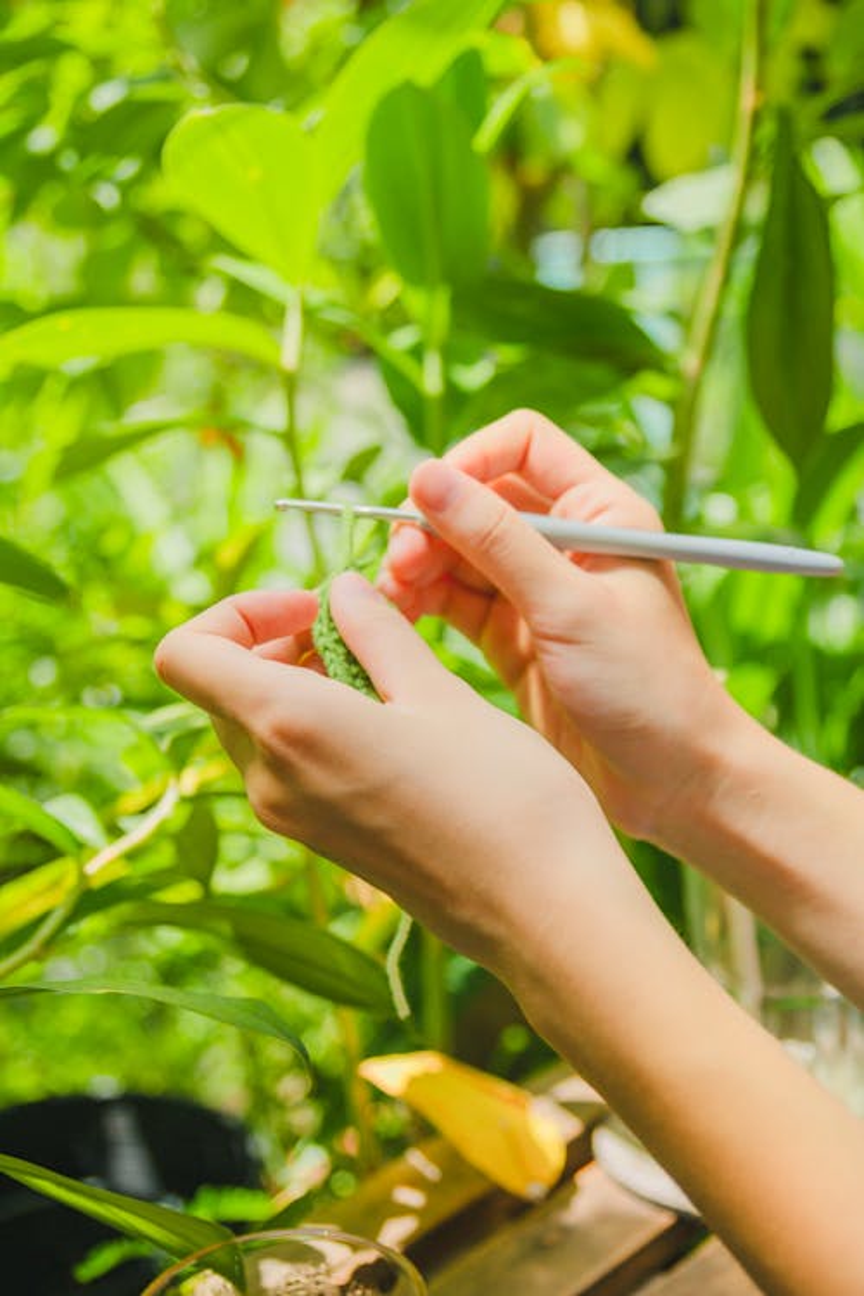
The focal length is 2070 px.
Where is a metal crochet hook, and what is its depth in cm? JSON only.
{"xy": [617, 541], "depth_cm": 58.6}
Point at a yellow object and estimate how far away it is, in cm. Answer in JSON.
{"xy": [477, 1118], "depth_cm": 70.6}
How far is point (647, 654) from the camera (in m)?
0.595
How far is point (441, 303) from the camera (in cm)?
71.2
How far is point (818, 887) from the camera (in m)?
0.595
